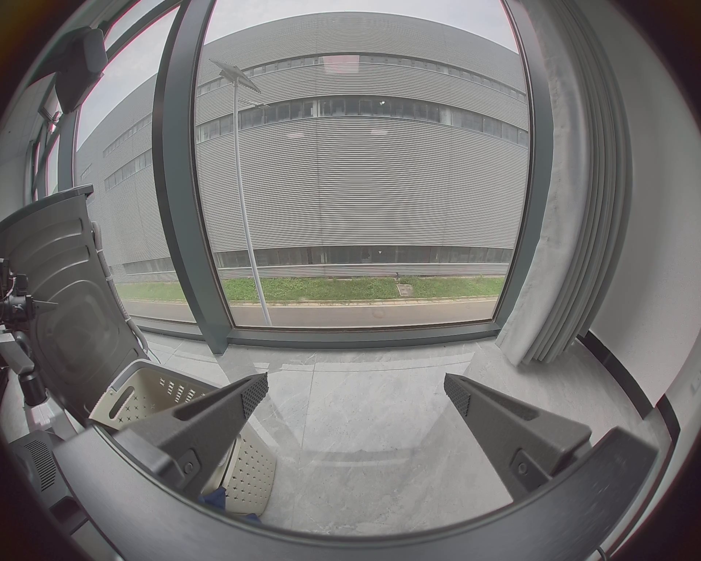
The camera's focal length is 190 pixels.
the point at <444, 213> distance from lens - 68 cm
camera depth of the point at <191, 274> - 61 cm
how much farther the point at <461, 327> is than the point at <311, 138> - 33 cm
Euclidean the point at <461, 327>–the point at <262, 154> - 118 cm
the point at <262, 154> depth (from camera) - 57 cm
